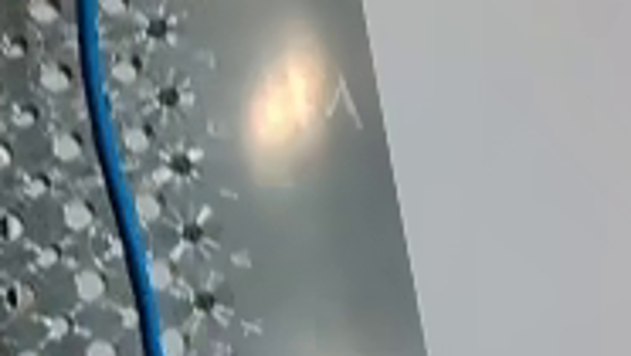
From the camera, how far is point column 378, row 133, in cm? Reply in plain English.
From where the picture was taken, point column 378, row 133 is about 30.6 centimetres away.
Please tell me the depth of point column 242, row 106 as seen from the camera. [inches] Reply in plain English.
Looking through the camera, point column 242, row 106 is about 11.7 inches away.
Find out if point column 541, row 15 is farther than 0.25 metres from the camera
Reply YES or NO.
YES
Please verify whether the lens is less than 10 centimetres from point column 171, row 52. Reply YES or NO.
NO
